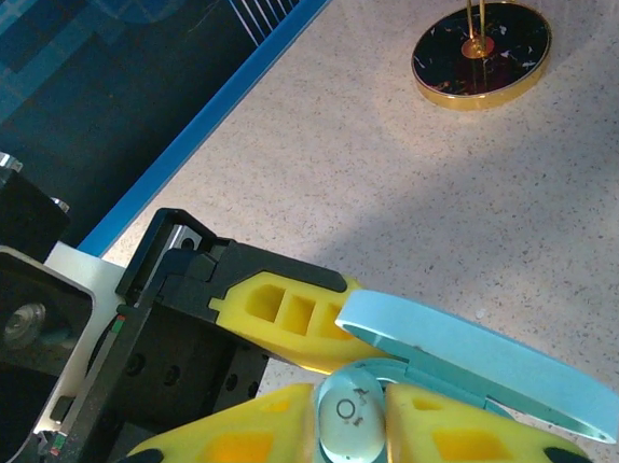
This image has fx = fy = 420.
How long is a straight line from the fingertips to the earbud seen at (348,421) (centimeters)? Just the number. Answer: 1.1
